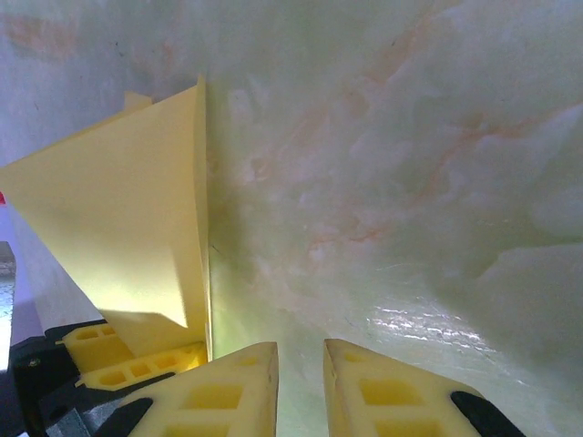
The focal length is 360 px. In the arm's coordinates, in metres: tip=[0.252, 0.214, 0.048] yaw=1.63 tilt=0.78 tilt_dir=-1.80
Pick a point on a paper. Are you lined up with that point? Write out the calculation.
Paper: at (137, 270)
Going straight down, the gripper lands at: (374, 308)
Error right in the picture ~ -0.116 m
Error up in the picture ~ -0.006 m, ignoring height (the point only appears above the landing spot because of the viewpoint)
Picture right, in the arm's axes = (cos(yaw), sin(yaw)) = (cos(1.63), sin(1.63)) = (-0.059, 0.998)
Picture up, in the arm's axes = (-sin(yaw), cos(yaw)) = (-0.998, -0.059)
Move = error right * picture right + error up * picture up = -0.116 * (-0.059, 0.998) + (-0.006) * (-0.998, -0.059) = (0.013, -0.115) m
Target = tip + move = (0.252, 0.214) + (0.013, -0.115) = (0.265, 0.099) m
Distance to move = sqrt(0.013**2 + (-0.115)**2) = 0.116 m
Lined up (within 0.02 m)? 0.116 >= 0.02, so no
